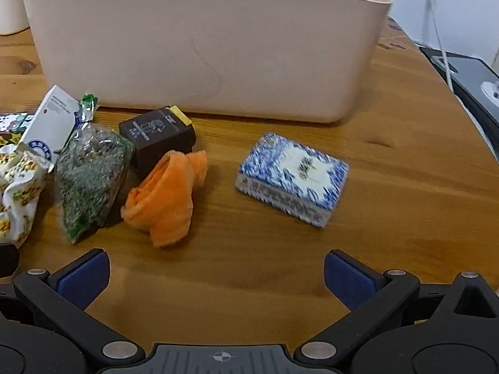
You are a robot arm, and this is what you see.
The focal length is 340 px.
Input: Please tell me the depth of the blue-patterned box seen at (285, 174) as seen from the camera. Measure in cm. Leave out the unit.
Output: 21.0
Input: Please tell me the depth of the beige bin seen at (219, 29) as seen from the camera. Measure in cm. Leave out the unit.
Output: 21.4
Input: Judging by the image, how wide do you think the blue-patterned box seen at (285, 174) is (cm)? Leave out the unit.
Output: 6.5
